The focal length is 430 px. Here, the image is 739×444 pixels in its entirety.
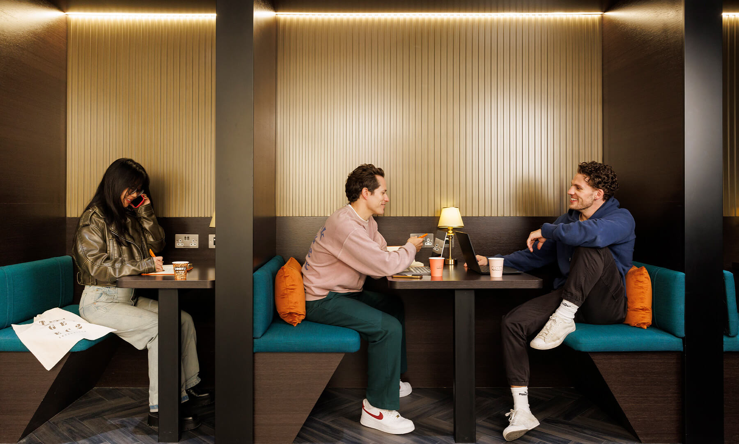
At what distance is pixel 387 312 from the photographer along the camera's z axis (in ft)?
10.3

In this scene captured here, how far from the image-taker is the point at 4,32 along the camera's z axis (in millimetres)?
2811

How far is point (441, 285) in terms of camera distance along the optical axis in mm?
2418

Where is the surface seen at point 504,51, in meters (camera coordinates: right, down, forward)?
(1.06, -1.33, 3.40)

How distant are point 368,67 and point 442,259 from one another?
1720 mm

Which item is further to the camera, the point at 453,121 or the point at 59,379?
the point at 453,121

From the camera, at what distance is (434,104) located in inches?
134

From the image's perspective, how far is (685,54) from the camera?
2506 mm

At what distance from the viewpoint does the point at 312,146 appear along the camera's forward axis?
3408 mm

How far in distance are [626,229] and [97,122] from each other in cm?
382

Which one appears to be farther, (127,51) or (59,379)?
(127,51)

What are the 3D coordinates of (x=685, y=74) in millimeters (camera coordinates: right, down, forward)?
(1821, -852, 2500)

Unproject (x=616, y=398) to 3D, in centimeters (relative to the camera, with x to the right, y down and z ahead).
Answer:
(140, 100, 246)

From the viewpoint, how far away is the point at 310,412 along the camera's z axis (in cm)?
279

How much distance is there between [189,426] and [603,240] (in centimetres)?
266

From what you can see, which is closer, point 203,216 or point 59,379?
point 59,379

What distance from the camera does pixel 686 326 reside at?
8.00ft

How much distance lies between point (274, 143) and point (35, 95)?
1694 millimetres

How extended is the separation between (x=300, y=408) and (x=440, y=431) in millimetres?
854

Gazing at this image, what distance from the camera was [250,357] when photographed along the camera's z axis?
7.88ft

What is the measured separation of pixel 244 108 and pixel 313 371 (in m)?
1.52
